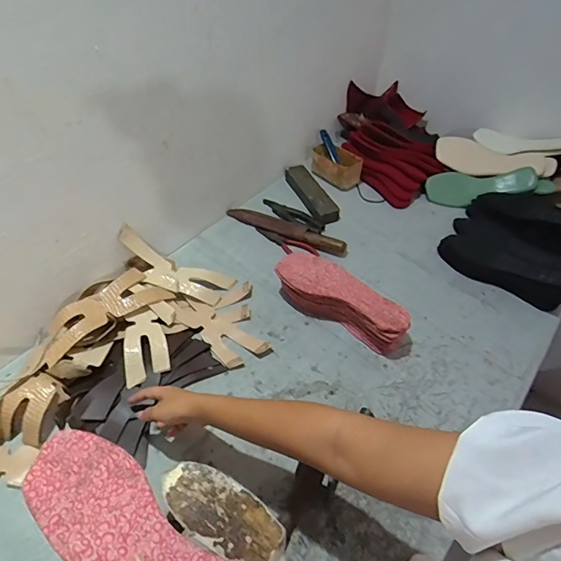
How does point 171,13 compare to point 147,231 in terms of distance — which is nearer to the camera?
point 171,13

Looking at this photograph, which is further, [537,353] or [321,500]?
[537,353]

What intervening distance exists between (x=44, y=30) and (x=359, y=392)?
66.3 centimetres

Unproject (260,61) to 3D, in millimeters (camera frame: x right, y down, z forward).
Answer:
(-39, -425, 831)

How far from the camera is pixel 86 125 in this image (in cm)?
61.7

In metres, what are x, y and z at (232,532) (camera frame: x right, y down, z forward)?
(-0.045, 0.237, 0.401)

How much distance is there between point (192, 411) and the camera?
53.8 centimetres

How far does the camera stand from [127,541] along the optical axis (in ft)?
1.186

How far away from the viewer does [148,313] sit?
749 millimetres

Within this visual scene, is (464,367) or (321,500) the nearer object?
(321,500)

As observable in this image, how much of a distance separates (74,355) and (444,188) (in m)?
0.886

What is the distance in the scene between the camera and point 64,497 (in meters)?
0.371

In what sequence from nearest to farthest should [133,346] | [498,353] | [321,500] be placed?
[321,500]
[133,346]
[498,353]

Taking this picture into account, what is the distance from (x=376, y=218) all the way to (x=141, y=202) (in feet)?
1.734

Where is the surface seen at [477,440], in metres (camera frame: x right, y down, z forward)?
(0.130, 0.106, 0.281)

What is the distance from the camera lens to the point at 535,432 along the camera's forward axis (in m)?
0.269

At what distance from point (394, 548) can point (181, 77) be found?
768 mm

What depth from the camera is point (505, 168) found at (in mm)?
1034

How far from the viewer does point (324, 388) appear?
0.709 metres

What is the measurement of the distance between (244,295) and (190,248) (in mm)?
187

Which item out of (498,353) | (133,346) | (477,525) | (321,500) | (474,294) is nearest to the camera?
(477,525)

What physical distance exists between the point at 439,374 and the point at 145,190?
61.1 cm

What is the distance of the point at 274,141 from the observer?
1018 millimetres
